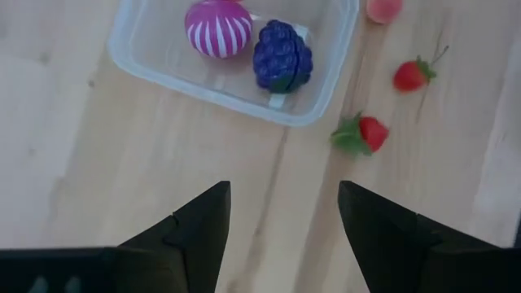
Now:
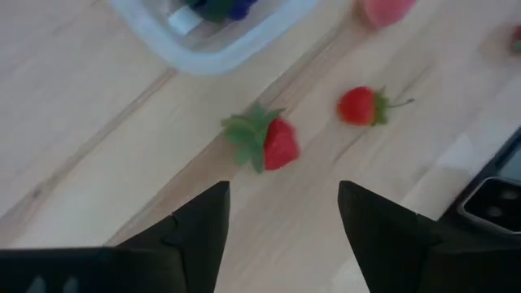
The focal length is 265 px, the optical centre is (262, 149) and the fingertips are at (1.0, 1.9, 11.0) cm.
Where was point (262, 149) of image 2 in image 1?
[363, 141]
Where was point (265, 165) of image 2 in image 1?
[372, 149]
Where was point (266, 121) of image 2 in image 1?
[356, 123]
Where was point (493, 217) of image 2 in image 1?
out of view
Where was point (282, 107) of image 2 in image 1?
[359, 109]
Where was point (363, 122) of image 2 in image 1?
[419, 84]
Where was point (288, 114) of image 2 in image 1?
[365, 109]
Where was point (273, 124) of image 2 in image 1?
[360, 122]
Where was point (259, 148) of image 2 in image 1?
[361, 142]
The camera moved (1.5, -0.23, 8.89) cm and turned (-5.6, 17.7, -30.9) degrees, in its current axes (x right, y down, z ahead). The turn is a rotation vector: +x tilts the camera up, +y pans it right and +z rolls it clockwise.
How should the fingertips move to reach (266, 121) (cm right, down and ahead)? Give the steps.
Same point in image 1: (356, 123)
Lens distortion: small
Without the rotation = (356, 123) rotated by (5.6, -17.7, 30.9) degrees = (281, 128)
Shift in x = 281 - 266 = 15 px
Pixels from centre = 281 - 262 = 19 px
Depth = (focal length * move right - pixels from centre * move ahead) / shift = (265 * 1.5 - 19 * 8.89) / 15 = (397.5 - 168.91) / 15 = 228.59 / 15 = 15.2 cm
Right of the camera = (x - centre x) * depth / focal length = (266 - 262) * 15.2 / 265 = 0.2 cm
Down from the camera = (y - centre y) * depth / focal length = (121 - 149) * 15.2 / 265 = -1.6 cm
Offset = (right, down, depth) - fingertips = (0.2, -1.6, 15.2) - (1.0, 1.9, 11.0) = (-0.8, -3.5, 4.2) cm
Between the fingers? no
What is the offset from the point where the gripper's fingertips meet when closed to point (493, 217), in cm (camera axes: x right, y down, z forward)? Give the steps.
Same point in image 1: out of view, so can't triangulate
Depth ~ 19.8 cm
Right of the camera ~ 17.5 cm
Down from the camera ~ 5.2 cm
Offset = (right, down, depth) - fingertips = (17.5, 5.2, 19.8) - (1.0, 1.9, 11.0) = (16.5, 3.3, 8.8) cm
Between the fingers? no
